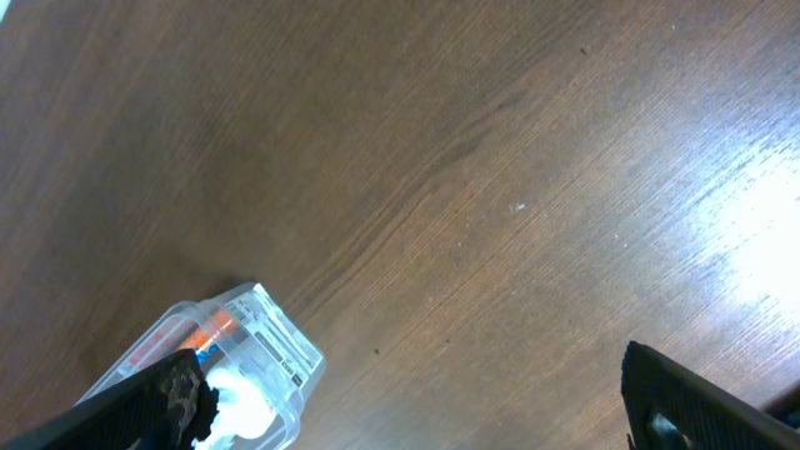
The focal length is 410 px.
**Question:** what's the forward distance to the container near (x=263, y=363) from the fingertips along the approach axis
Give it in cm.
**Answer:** 17.2

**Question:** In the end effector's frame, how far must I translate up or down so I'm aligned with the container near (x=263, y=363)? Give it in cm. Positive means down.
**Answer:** 16.1

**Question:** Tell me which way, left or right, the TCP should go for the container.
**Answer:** left

